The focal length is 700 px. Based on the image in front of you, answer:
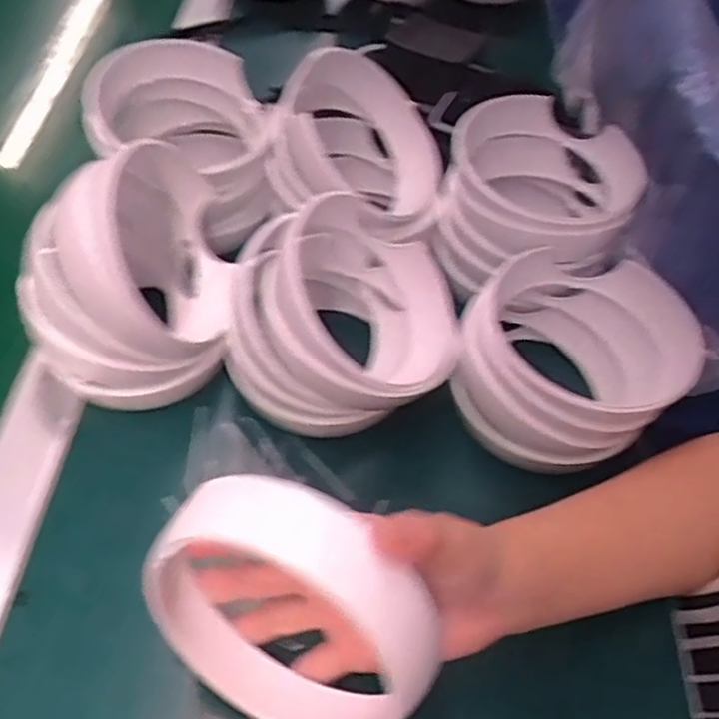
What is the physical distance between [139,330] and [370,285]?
15.2 centimetres

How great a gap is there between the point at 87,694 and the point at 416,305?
0.904 feet

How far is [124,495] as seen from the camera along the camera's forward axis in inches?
15.99

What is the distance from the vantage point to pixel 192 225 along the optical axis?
0.455m

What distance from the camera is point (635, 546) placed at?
0.336m

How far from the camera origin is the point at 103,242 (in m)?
0.357

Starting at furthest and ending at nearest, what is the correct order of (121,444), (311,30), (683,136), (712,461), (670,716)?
(311,30), (683,136), (121,444), (712,461), (670,716)

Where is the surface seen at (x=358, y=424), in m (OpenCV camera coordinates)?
(-0.001, 0.038, 0.410)

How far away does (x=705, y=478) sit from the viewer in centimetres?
36.0

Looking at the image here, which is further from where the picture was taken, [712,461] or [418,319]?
[418,319]

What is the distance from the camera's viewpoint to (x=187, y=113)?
53.2 centimetres

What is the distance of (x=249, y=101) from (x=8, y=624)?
0.369 m

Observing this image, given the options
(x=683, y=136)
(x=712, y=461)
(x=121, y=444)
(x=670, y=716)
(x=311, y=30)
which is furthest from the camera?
(x=311, y=30)

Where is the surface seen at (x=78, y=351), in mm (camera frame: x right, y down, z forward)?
(-154, -5, 386)

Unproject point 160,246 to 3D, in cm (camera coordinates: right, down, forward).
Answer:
(-13.2, -7.5, 46.5)

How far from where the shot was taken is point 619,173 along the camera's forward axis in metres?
0.499

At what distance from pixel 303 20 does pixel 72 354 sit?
1.699 ft

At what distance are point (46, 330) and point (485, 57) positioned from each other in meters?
0.569

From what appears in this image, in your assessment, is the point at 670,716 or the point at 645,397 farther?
the point at 645,397

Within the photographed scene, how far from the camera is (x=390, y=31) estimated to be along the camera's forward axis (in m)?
0.751

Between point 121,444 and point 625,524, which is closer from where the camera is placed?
point 625,524

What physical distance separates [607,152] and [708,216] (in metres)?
0.081

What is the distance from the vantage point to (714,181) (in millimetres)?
465
